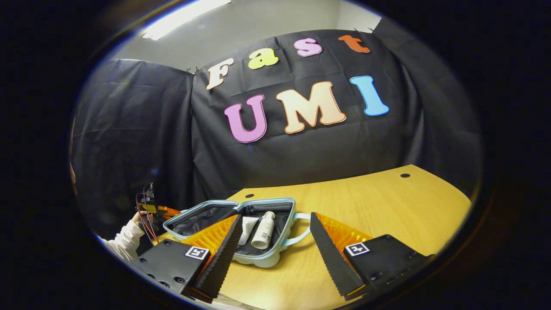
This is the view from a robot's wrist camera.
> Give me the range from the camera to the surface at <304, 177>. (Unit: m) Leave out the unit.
0.797
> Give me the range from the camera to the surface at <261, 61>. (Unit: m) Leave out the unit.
0.857
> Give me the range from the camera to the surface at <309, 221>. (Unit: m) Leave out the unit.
0.397
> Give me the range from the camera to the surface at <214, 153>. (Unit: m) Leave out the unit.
0.976
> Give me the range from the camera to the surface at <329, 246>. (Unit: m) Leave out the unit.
0.080
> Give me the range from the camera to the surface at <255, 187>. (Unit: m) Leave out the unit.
0.909
